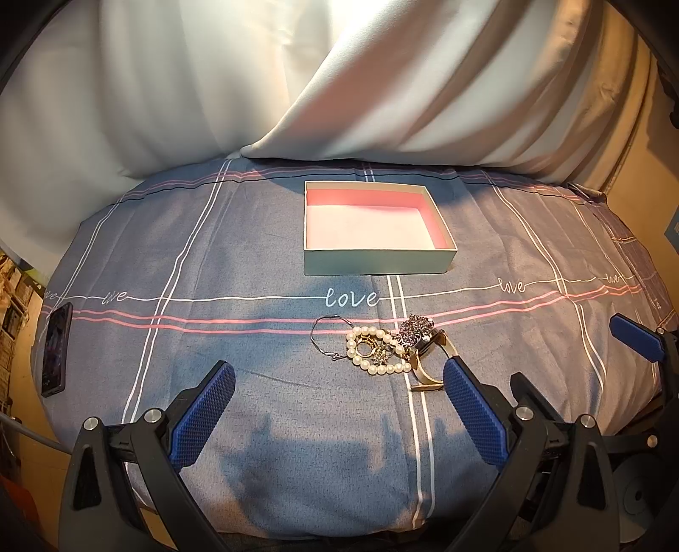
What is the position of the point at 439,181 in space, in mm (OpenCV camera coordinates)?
(210, -219, 487)

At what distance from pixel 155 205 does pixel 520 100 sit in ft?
2.451

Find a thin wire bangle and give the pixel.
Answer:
(323,335)

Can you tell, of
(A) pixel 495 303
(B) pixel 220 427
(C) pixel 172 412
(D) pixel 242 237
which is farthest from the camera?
(D) pixel 242 237

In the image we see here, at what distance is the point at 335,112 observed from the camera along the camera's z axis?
0.328m

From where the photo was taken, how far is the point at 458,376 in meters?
0.096

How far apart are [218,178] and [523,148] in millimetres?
698

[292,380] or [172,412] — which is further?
[292,380]

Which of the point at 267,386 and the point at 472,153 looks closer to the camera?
the point at 267,386

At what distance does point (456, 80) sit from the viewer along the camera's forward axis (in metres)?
0.282

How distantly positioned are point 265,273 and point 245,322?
0.074 m

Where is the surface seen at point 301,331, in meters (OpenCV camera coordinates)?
(-0.041, 0.051, 0.280)

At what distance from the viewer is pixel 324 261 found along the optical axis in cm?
31.3

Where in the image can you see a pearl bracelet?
(374, 352)

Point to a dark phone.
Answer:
[55,352]

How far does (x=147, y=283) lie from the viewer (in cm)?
31.2

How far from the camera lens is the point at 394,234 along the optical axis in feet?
1.284

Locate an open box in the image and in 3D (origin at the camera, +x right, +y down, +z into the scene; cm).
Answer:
(377, 228), at (6.0, -8.9, 39.6)

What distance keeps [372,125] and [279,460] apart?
462mm

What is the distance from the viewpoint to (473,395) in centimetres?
8.1

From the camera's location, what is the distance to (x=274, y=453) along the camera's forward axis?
0.640ft

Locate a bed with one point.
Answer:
(211, 238)
